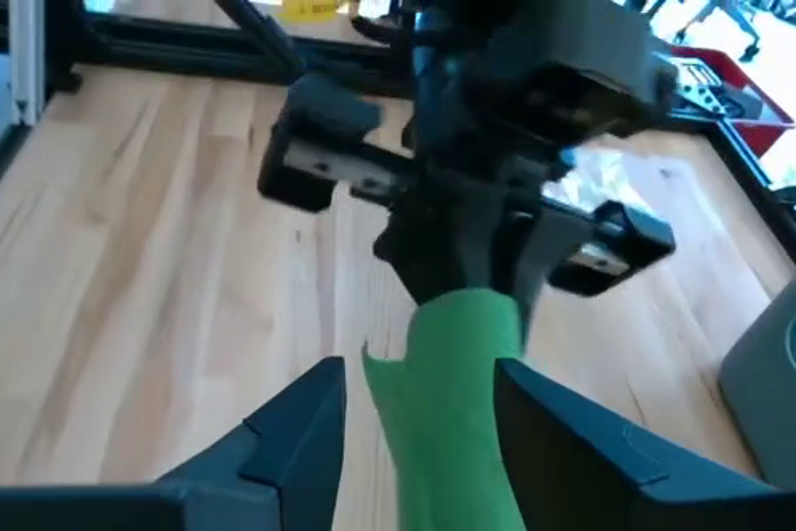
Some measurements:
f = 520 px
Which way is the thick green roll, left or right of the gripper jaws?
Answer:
right
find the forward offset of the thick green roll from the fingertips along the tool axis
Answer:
1.9 cm
